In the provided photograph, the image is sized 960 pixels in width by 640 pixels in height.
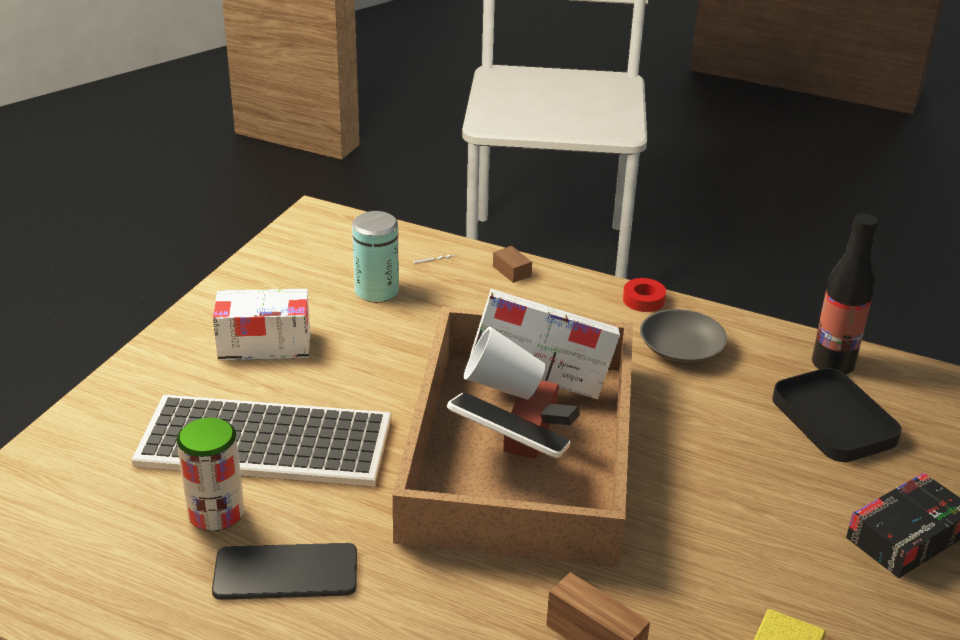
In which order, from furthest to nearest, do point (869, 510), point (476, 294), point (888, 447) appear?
point (476, 294) → point (888, 447) → point (869, 510)

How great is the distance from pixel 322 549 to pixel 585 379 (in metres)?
0.421

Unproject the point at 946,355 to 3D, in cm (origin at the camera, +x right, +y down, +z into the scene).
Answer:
(113.9, 8.7, 308.2)

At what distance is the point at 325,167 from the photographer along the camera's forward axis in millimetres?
3798

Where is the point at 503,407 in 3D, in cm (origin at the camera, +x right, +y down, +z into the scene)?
(3.1, 11.5, 166.0)

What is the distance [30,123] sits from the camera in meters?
3.990

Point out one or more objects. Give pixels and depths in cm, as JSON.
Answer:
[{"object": "box", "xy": [554, 340], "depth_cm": 163.1}, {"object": "cup", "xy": [504, 366], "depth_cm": 156.1}]

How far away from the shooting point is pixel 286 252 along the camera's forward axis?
1967 millimetres

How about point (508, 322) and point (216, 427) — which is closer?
point (216, 427)

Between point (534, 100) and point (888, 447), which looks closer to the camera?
point (888, 447)

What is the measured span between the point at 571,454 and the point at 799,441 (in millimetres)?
298

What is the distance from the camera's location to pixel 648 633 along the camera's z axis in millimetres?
1308

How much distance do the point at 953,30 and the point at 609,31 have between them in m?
1.327

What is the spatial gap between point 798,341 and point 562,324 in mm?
393

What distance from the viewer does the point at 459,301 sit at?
186.7 cm

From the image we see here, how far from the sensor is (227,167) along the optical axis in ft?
12.411

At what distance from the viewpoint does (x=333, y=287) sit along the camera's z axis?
1890mm

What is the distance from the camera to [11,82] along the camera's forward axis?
160.37 inches
